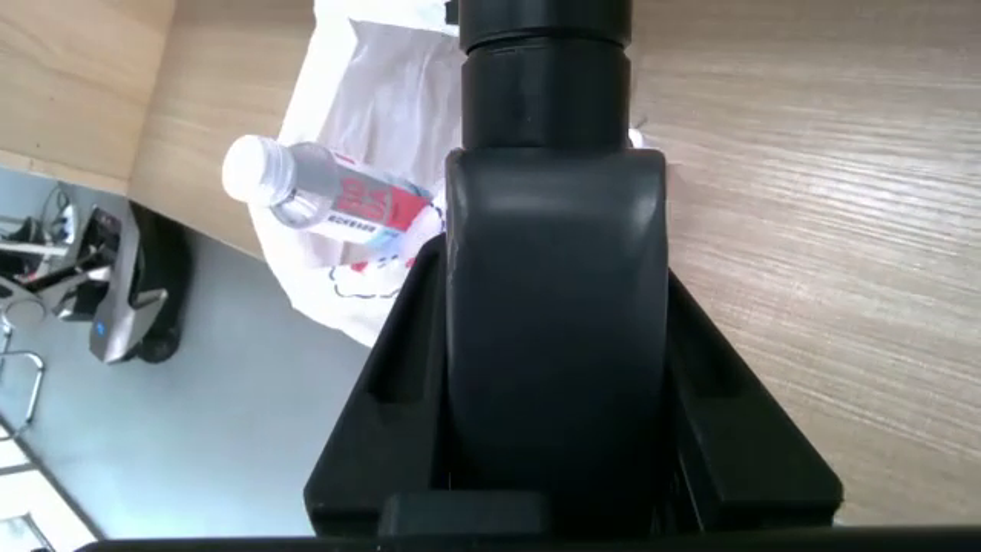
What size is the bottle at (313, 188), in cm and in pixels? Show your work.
Physical span ~ 12.6 cm
Endpoints: (227, 153), (407, 228)
Span in the image = sqrt((407 - 227)**2 + (228 - 153)**2) = 195 px
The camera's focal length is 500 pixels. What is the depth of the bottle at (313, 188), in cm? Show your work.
Depth = focal length * physical span / span in the image = 500 * 12.6 / 195 = 32.3 cm
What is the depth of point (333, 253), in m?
0.382
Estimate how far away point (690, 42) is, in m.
0.367
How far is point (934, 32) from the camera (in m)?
0.297
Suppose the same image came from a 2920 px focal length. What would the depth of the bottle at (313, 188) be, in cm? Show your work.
Depth = focal length * physical span / span in the image = 2920 * 12.6 / 195 = 188.7 cm
